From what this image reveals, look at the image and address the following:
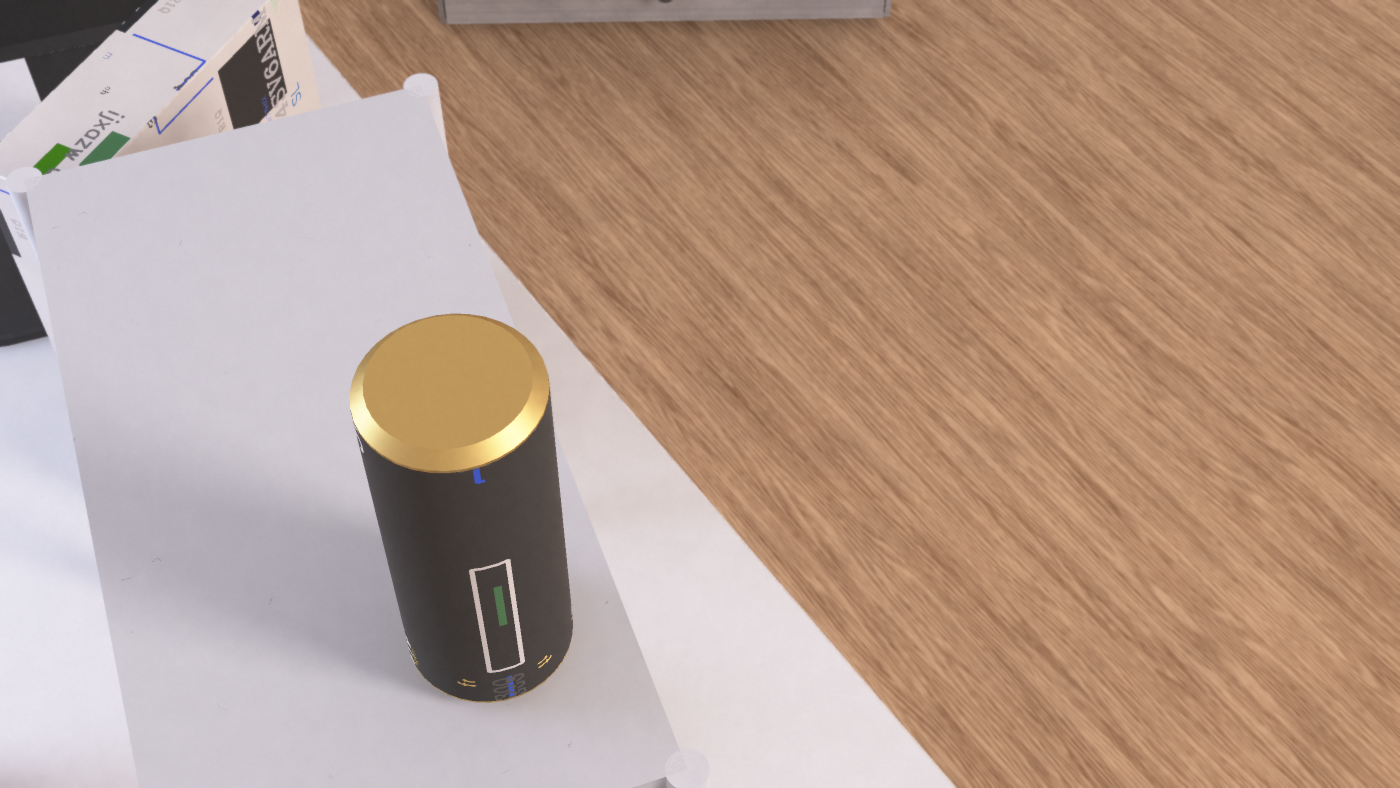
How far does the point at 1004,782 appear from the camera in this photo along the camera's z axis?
158.9 centimetres

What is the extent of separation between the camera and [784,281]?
1.941 metres

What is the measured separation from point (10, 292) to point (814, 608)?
2.744 feet

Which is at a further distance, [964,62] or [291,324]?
[964,62]

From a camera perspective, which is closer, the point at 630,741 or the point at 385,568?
the point at 630,741

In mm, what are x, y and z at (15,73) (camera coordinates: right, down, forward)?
(-463, -217, 1229)

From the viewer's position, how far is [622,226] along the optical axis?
198.8cm

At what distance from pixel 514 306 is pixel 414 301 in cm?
43.3

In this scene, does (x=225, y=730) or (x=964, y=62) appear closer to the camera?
(x=225, y=730)

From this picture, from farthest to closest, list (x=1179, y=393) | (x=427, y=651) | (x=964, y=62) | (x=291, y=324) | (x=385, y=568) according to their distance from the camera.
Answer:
(x=964, y=62) → (x=1179, y=393) → (x=291, y=324) → (x=385, y=568) → (x=427, y=651)

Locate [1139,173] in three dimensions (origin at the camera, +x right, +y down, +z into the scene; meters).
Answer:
(0.493, -0.248, 2.041)

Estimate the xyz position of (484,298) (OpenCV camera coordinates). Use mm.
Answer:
(-80, -35, 675)

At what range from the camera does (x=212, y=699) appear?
573mm

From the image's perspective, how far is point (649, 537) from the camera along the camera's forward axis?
3.296 feet

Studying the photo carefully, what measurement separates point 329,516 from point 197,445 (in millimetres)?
58

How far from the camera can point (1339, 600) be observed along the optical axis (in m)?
1.704

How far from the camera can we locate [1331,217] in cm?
200.2

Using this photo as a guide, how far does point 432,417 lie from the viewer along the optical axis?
474mm

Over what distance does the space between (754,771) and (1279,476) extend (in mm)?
1032

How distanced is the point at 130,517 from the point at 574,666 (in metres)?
0.163

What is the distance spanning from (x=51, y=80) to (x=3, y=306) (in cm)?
14.0

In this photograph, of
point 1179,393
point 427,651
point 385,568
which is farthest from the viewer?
point 1179,393

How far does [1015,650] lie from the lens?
166.9 cm
